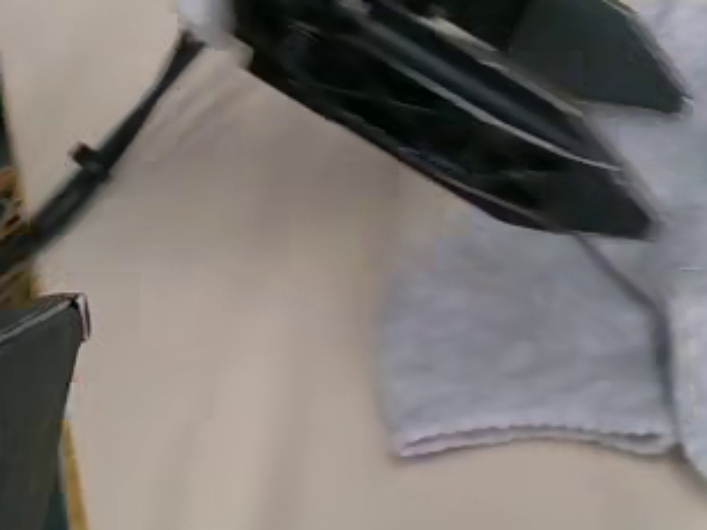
1. How far into the scene is the spot at (318, 510), counting from the camera?
Around 22 cm
2. How do the spot at (348, 441) and the spot at (37, 199) compare, which is closer to the camera?
The spot at (348, 441)
3. Would you say the spot at (466, 176) sits under 8 cm away from the camera? True or false?
False
4. Determine whether the spot at (134, 233) is located at a distance greater than 20 cm from the camera. True or false?
True
5. Depth reading at the spot at (652, 494)?
Around 19 cm
6. Give me the depth of the spot at (201, 388).
Around 26 cm
7. what's the real distance the spot at (37, 199) to the spot at (318, 510)
Around 18 cm
8. distance the spot at (466, 176) and the spot at (134, 233)
Around 17 cm
